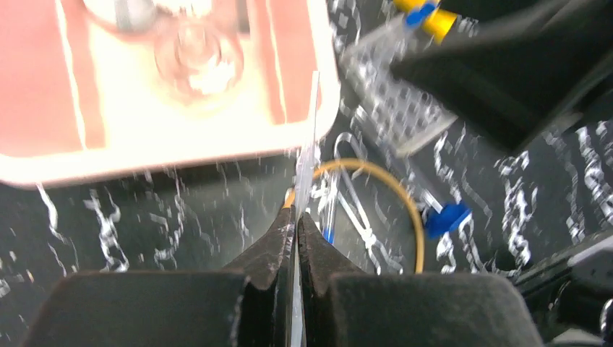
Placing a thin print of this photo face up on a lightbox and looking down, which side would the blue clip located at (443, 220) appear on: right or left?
Right
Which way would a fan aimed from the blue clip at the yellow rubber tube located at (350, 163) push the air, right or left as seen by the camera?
Left
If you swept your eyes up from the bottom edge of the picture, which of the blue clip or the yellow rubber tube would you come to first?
The blue clip
